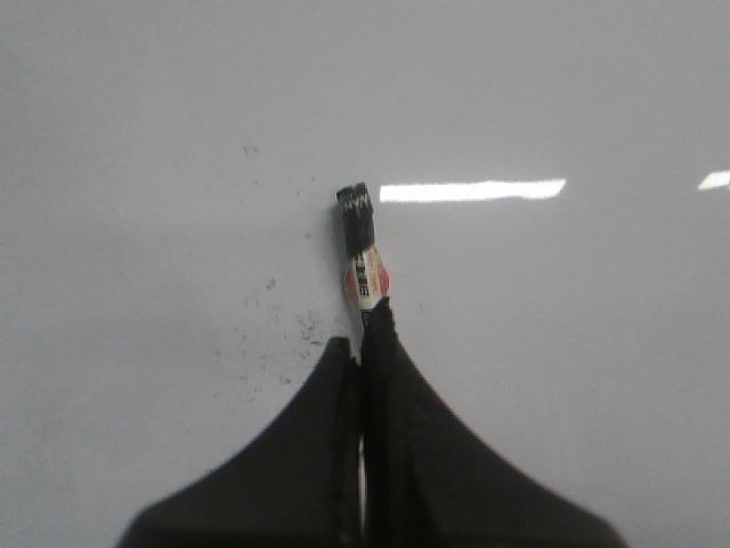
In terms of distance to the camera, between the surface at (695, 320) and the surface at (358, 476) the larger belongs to the surface at (695, 320).
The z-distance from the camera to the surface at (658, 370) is 0.387 meters.
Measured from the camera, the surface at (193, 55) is 0.357 meters away.
